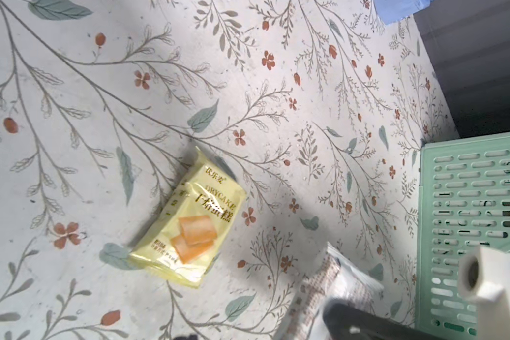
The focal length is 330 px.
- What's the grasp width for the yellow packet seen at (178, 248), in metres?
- roughly 0.045 metres
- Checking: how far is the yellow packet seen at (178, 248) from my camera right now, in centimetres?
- 21.4 centimetres from the camera.
